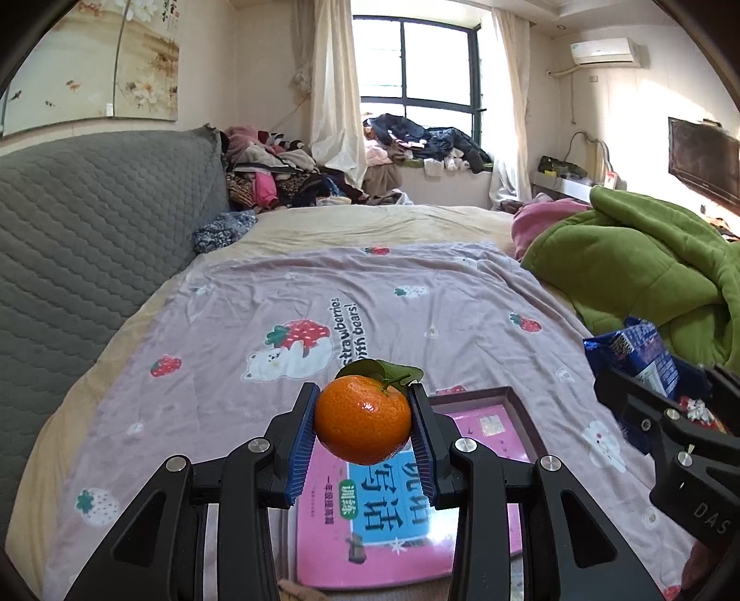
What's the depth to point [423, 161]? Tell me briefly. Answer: 235.5cm from the camera.
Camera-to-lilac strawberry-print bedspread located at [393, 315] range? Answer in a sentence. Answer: It's 55.5cm away.
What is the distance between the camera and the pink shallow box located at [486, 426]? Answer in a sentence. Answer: It's roughly 33.9cm from the lens.
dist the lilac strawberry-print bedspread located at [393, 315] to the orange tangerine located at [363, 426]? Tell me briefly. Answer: Estimated: 46.7cm.
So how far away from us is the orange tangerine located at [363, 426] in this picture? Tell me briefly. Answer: Looks like 9.3cm.
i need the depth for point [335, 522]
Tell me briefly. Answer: 24.6cm from the camera.
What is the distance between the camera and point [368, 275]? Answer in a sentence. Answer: I'd say 69.6cm.
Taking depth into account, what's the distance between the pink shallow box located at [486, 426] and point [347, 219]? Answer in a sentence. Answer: The distance is about 108.0cm.
